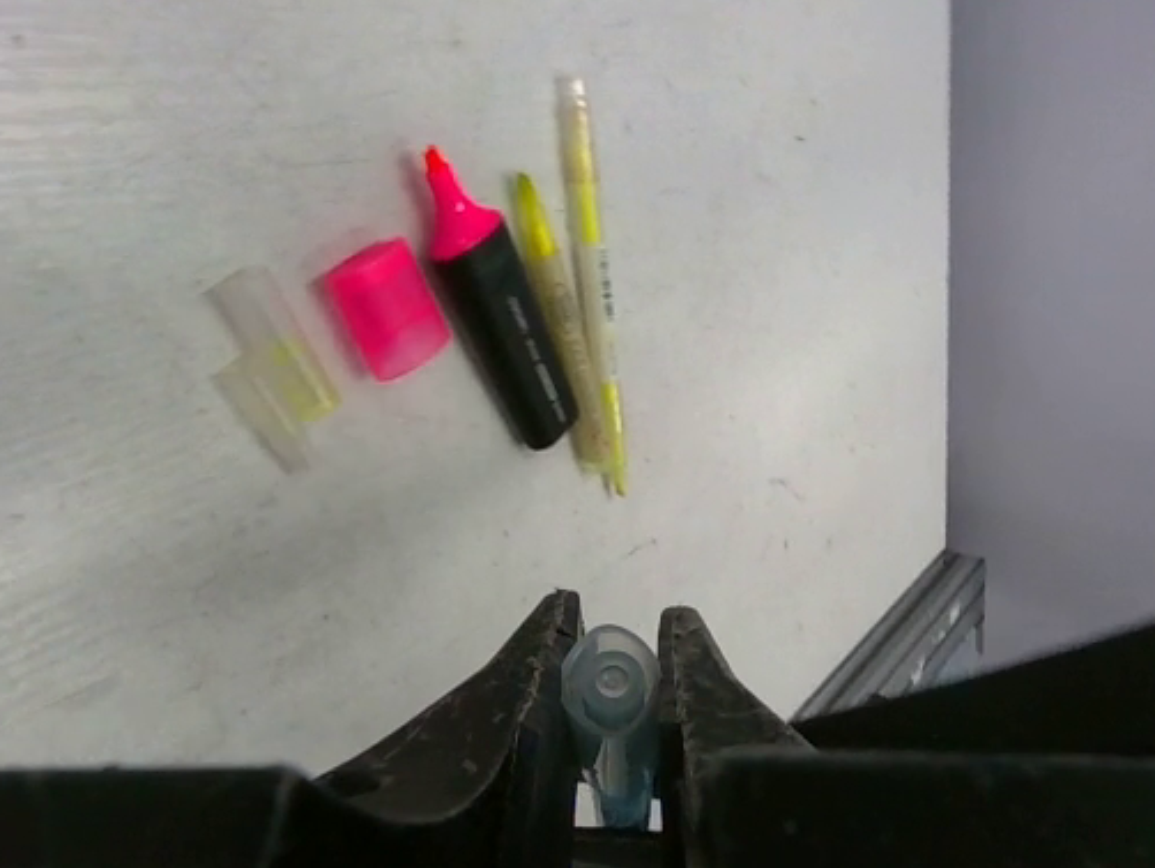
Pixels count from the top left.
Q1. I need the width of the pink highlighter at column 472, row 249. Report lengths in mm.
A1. 23 mm.

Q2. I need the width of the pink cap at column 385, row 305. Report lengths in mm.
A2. 25 mm.

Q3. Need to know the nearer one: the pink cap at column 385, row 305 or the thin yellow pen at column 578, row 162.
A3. The pink cap.

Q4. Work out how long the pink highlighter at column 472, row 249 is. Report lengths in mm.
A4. 98 mm.

